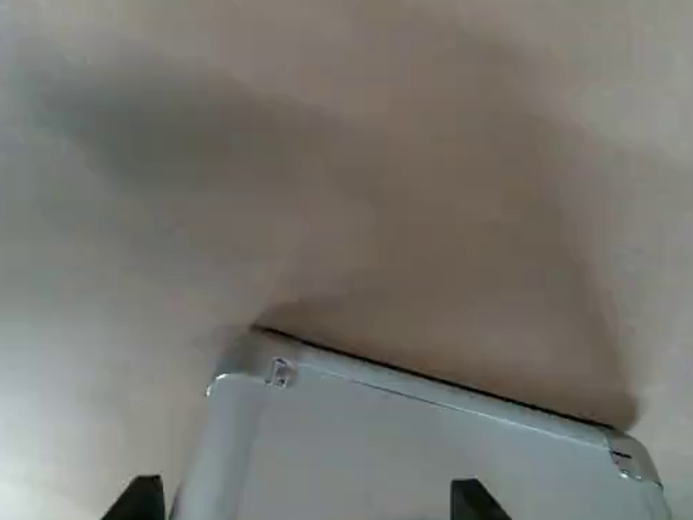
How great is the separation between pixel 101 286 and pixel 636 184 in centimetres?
15.5

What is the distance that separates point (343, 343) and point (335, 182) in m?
0.062

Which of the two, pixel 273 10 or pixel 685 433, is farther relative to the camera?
pixel 685 433

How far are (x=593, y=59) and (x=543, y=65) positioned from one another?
0.033 feet

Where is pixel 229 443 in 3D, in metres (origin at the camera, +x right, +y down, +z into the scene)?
(-0.030, 0.048, 0.138)

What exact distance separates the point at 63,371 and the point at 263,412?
0.332ft

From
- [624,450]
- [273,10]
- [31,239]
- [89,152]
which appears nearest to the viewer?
[273,10]

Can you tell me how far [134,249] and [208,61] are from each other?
6.4 cm

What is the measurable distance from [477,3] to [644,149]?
5.3 cm

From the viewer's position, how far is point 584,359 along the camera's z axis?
0.574 ft

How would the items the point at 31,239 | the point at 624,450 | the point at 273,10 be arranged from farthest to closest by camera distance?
the point at 624,450, the point at 31,239, the point at 273,10

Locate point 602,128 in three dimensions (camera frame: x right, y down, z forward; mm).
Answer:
(58, -30, 124)

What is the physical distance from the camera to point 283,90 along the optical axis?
12.4 cm

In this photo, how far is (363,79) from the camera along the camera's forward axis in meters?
0.121

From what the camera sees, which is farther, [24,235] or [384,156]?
[24,235]

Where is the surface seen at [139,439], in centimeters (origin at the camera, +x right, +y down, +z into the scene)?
(-9.0, 7.8, 23.1)

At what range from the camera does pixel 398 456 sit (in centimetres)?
15.2

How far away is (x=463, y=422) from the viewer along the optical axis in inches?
6.61

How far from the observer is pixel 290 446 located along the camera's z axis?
0.143 m

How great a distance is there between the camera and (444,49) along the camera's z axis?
0.116 metres

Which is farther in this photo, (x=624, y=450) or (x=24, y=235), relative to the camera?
(x=624, y=450)

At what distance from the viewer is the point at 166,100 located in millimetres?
128

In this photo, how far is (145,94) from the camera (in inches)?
5.03
